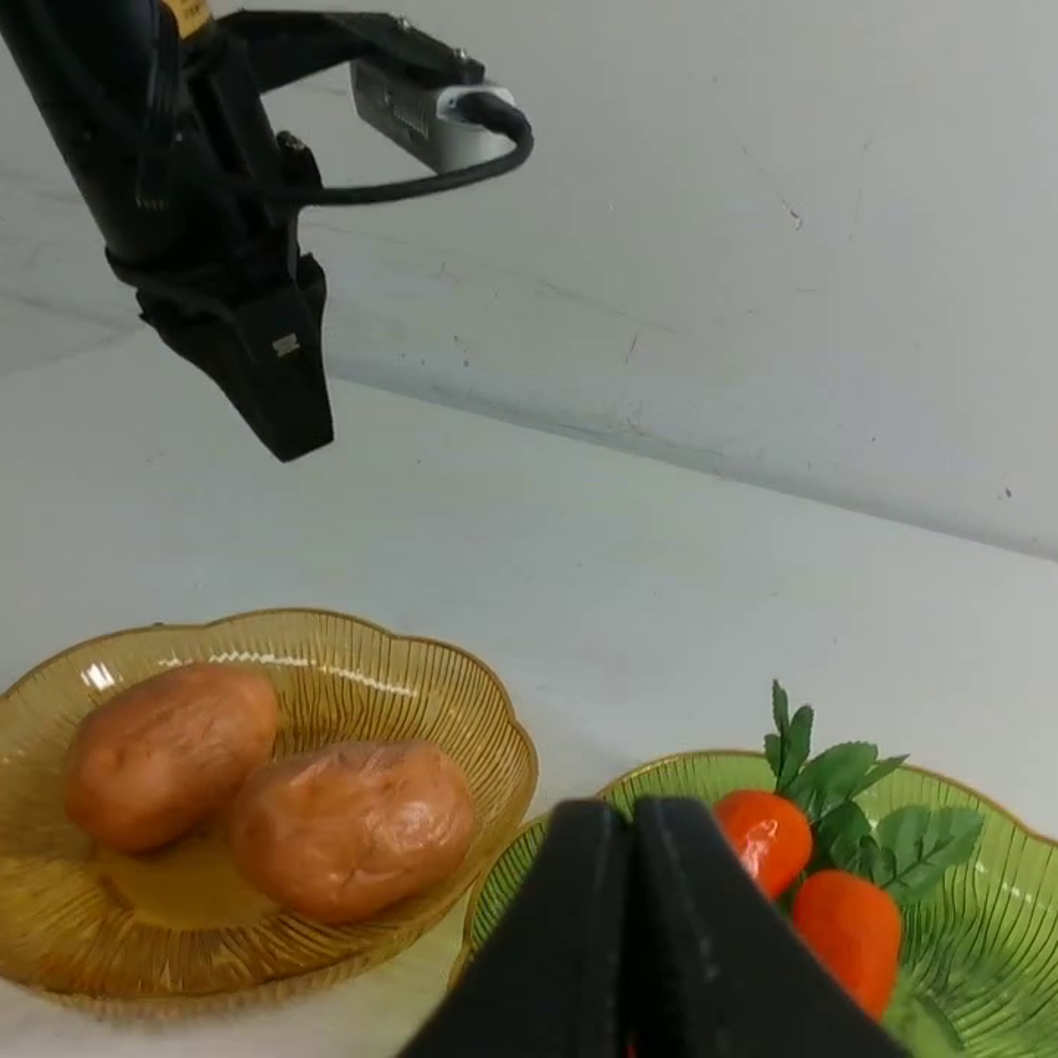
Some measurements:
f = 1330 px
Input: If this photo were flipped left to right, which half would the potato located at (169, 747) appear in, right or left?
Output: right
Input: Is more or less of the amber plate located at (137, 935) found on the photo's right half than on its left half?
Output: less
